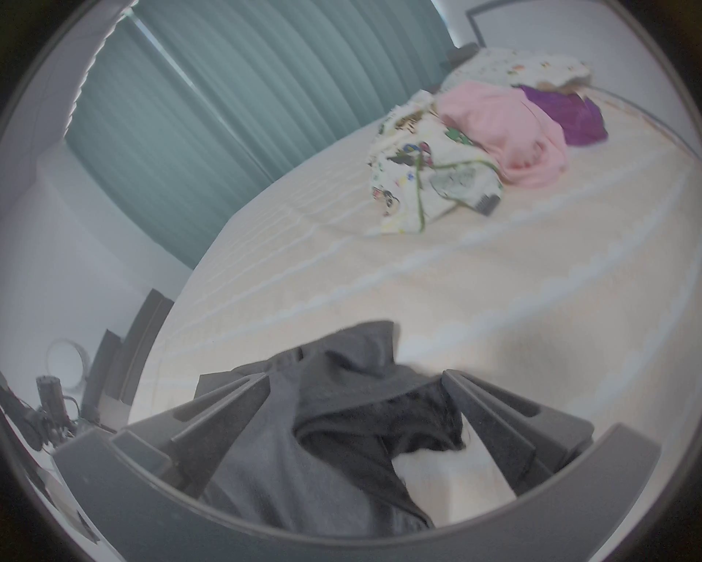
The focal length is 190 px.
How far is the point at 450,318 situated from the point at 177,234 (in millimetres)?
2459

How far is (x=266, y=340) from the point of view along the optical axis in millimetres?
213

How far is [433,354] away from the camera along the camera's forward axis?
0.393 ft

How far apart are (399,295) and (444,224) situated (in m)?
0.093

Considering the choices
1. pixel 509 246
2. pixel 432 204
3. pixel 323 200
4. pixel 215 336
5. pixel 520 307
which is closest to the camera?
pixel 520 307

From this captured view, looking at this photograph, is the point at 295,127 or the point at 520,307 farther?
the point at 295,127

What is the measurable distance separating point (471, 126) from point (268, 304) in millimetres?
342

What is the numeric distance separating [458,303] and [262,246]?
0.411m

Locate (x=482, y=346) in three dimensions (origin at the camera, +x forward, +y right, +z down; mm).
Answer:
(105, 87, 42)

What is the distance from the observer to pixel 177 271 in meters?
1.754

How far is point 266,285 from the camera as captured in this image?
0.290 meters

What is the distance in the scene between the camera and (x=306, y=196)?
468 millimetres

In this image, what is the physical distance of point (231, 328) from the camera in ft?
0.894

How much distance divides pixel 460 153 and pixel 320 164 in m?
0.643

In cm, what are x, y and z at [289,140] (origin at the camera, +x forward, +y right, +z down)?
(114.4, -43.9, -102.1)

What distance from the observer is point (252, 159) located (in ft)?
3.945

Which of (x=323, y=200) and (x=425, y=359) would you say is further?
(x=323, y=200)

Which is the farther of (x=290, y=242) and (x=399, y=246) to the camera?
(x=290, y=242)

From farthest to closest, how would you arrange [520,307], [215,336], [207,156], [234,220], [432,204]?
1. [207,156]
2. [234,220]
3. [215,336]
4. [432,204]
5. [520,307]

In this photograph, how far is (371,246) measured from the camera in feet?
0.713

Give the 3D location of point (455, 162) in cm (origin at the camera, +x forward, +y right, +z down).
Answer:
(16.7, 11.2, -12.7)

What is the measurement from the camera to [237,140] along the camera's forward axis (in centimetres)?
106.9

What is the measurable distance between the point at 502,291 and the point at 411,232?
11.0 cm
